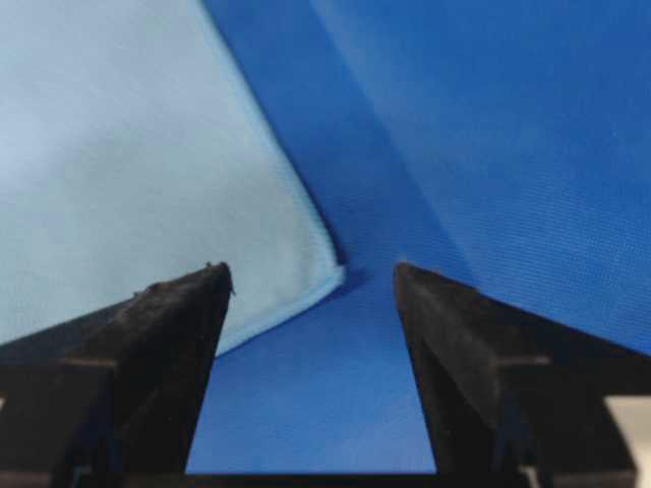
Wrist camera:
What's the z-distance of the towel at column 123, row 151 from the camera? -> Close to 24.5 cm.
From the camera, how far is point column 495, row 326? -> Roughly 9.4 cm from the viewpoint.
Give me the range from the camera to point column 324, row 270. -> Looks like 24.0 cm.
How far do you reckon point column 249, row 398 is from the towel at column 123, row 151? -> ~10.1 cm
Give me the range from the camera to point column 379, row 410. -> That's 23.2 cm.
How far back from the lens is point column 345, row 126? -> Maybe 25.1 cm.
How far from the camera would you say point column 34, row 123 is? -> Close to 24.7 cm.
